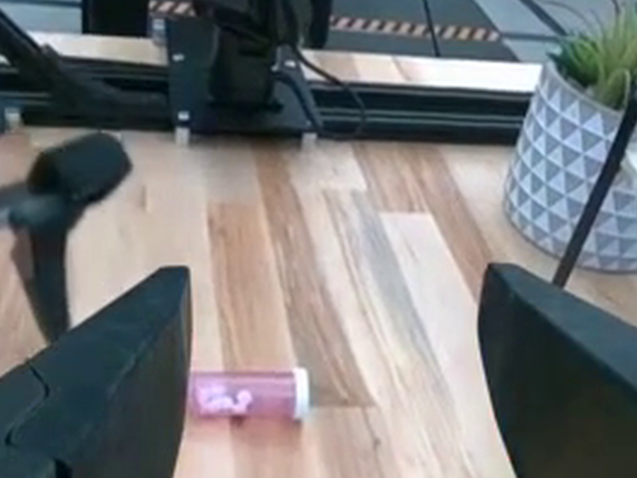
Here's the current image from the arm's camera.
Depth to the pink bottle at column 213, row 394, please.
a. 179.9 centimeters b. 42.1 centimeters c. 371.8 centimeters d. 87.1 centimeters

b

